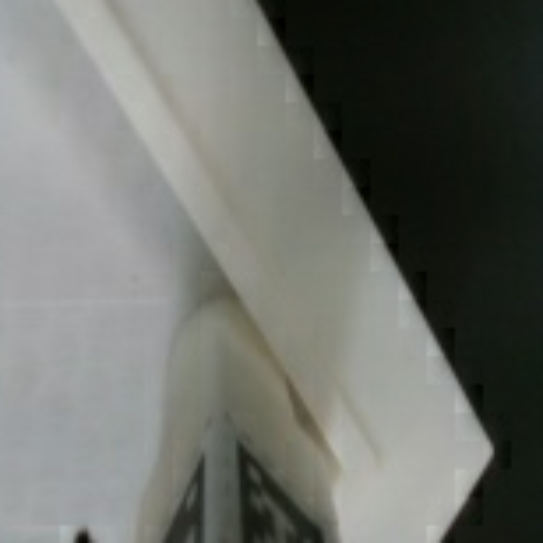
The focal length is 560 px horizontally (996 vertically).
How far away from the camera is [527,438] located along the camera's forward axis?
0.552 feet

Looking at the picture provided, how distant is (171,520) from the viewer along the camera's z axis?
0.087 meters

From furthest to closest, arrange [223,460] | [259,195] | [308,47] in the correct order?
[308,47] > [259,195] > [223,460]

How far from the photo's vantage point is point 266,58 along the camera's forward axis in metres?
0.115

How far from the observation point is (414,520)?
138 mm

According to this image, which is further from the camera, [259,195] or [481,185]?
[481,185]

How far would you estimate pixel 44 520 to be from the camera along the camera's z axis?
0.504ft

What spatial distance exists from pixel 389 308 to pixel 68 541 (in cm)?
9.5

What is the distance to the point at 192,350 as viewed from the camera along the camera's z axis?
0.136 meters

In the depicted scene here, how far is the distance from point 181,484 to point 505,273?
0.350 feet

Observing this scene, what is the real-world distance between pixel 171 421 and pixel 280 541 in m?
0.049

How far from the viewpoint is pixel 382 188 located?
0.150 m

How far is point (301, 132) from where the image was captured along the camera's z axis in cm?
11.9

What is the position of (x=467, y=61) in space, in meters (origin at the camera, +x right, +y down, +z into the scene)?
(0.052, -0.031, 0.147)

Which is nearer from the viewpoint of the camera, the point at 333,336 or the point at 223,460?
the point at 223,460

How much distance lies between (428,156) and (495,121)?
0.019m

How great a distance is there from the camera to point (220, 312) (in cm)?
14.2

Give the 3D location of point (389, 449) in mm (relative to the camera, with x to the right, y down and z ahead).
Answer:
(29, 24, 134)

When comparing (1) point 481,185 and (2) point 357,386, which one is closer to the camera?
(2) point 357,386

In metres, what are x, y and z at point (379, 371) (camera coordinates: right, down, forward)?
(0.025, 0.013, 0.130)

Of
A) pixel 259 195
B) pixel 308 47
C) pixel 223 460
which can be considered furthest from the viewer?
pixel 308 47

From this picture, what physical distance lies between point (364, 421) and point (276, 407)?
2.3 centimetres

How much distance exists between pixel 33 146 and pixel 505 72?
121 millimetres
